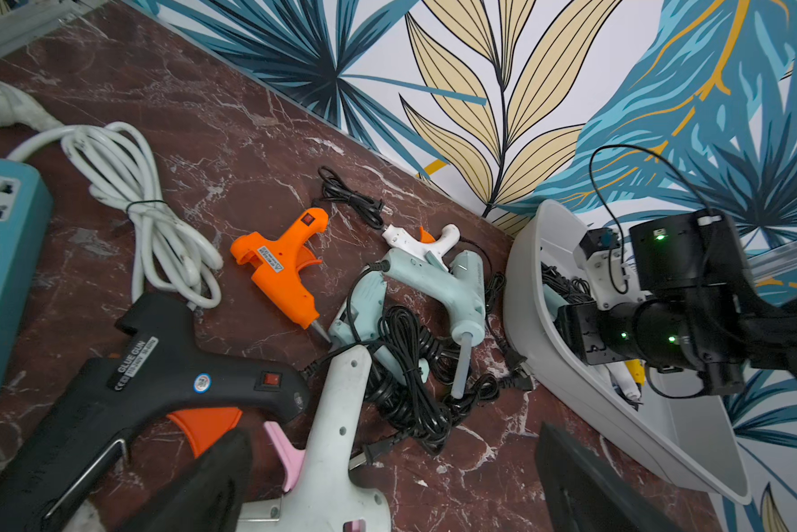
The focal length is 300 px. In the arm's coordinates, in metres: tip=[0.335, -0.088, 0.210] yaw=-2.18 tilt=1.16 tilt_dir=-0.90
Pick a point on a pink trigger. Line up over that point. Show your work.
Pink trigger: at (291, 459)
Going straight down, the gripper lands at: (254, 470)
Error right in the picture ≈ 0.018 m
Error up in the picture ≈ 0.007 m
Picture right, in the arm's axes = (cos(yaw), sin(yaw)) = (cos(-2.18), sin(-2.18)) = (-0.572, -0.820)
Picture up, in the arm's axes = (-sin(yaw), cos(yaw)) = (0.820, -0.572)
Move = error right × picture right + error up × picture up = 0.018 × (-0.572, -0.820) + 0.007 × (0.820, -0.572) = (-0.005, -0.019) m
New position = tip + move = (0.335, -0.088) + (-0.005, -0.019) = (0.330, -0.107) m
Length of the move = √((-0.005)² + (-0.019)²) = 0.01965 m
Already lined up (within 0.02 m)? 0.01965 < 0.02, so yes
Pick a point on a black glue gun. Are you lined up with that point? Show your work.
Black glue gun: at (159, 373)
Going straight down, the gripper lands at: (254, 470)
Error right in the picture ≈ -0.079 m
Error up in the picture ≈ 0.049 m
Picture right, in the arm's axes = (cos(yaw), sin(yaw)) = (cos(-2.18), sin(-2.18)) = (-0.572, -0.820)
Picture up, in the arm's axes = (-sin(yaw), cos(yaw)) = (0.820, -0.572)
Move = error right × picture right + error up × picture up = -0.079 × (-0.572, -0.820) + 0.049 × (0.820, -0.572) = (0.085, 0.037) m
New position = tip + move = (0.335, -0.088) + (0.085, 0.037) = (0.420, -0.051) m
Length of the move = √(0.085² + 0.037²) = 0.093 m
Lined up (within 0.02 m)? 0.093 ≥ 0.02, so no
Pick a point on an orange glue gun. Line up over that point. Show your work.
Orange glue gun: at (280, 270)
Going straight down, the gripper lands at: (254, 470)
Error right in the picture ≈ -0.019 m (measured in the arm's xy plane; from this camera angle, the point appears right of the landing spot)
Error up in the picture ≈ 0.151 m
Picture right, in the arm's axes = (cos(yaw), sin(yaw)) = (cos(-2.18), sin(-2.18)) = (-0.572, -0.820)
Picture up, in the arm's axes = (-sin(yaw), cos(yaw)) = (0.820, -0.572)
Move = error right × picture right + error up × picture up = -0.019 × (-0.572, -0.820) + 0.151 × (0.820, -0.572) = (0.135, -0.071) m
New position = tip + move = (0.335, -0.088) + (0.135, -0.071) = (0.470, -0.159) m
Length of the move = √(0.135² + (-0.071)²) = 0.153 m
Already lined up (within 0.02 m)? 0.153 ≥ 0.02, so no
